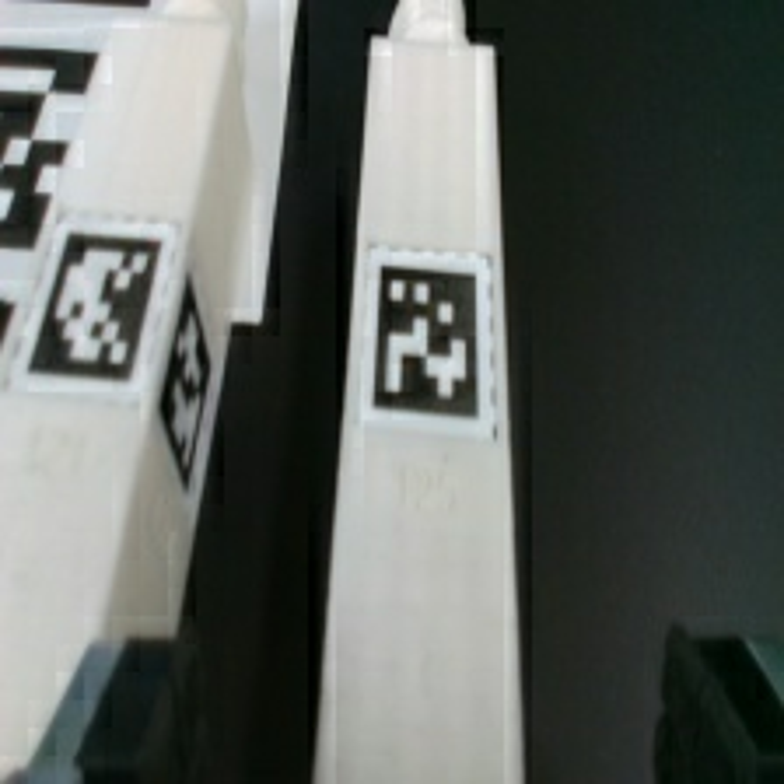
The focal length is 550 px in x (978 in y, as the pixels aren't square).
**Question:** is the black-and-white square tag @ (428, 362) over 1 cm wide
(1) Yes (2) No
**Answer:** 1

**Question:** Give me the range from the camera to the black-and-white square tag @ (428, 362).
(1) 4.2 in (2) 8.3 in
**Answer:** 1

